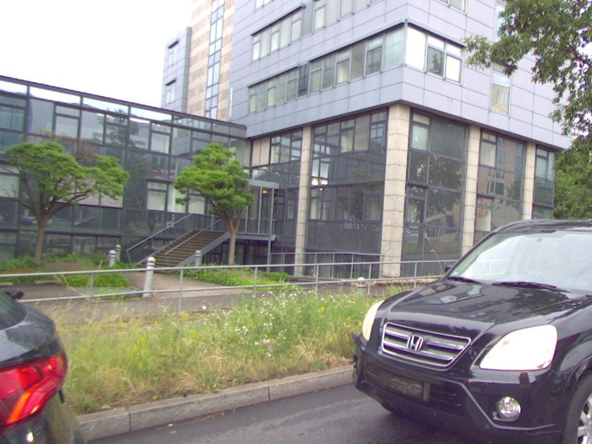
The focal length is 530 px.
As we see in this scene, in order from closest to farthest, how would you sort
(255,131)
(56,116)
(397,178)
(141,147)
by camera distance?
1. (397,178)
2. (56,116)
3. (141,147)
4. (255,131)

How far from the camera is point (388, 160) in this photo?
24.1 meters

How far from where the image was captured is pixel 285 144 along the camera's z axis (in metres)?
34.7

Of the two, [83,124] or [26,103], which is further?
[83,124]

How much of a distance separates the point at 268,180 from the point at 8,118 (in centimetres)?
1592

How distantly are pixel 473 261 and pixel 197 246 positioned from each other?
25712mm

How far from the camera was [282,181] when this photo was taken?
32.6 meters

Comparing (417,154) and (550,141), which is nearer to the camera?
(417,154)

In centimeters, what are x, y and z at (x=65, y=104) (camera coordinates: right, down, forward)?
(-1225, -609, 3060)

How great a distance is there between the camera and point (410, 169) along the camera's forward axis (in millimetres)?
24290

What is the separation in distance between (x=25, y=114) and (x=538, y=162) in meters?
28.0

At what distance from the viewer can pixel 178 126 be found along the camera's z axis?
33849 mm

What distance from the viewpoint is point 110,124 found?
31913mm

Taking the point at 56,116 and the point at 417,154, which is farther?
the point at 56,116

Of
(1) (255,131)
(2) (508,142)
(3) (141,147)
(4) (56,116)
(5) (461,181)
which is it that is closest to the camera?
(5) (461,181)

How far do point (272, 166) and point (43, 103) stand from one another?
12.6 m

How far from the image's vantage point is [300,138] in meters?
31.3

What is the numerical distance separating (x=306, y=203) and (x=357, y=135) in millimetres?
4668

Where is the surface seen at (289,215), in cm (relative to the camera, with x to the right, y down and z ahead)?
(-36, -37, 3290)

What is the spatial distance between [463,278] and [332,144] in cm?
2814

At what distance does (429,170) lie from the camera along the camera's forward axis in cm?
2494

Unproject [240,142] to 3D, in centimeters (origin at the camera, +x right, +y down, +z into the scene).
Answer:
(-373, -528, 3793)

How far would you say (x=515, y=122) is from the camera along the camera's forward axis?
89.5 feet
